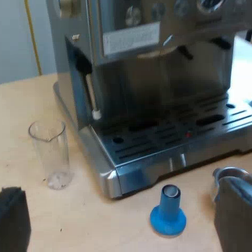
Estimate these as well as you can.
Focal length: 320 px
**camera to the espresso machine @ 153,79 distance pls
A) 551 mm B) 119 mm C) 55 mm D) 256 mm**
A

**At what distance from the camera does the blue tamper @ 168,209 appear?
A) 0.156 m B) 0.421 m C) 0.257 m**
B

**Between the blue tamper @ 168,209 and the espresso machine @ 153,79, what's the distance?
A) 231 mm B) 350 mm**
A

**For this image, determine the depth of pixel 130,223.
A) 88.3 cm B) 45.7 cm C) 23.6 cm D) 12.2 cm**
B

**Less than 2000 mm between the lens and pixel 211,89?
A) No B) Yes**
B

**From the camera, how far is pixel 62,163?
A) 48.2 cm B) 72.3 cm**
A

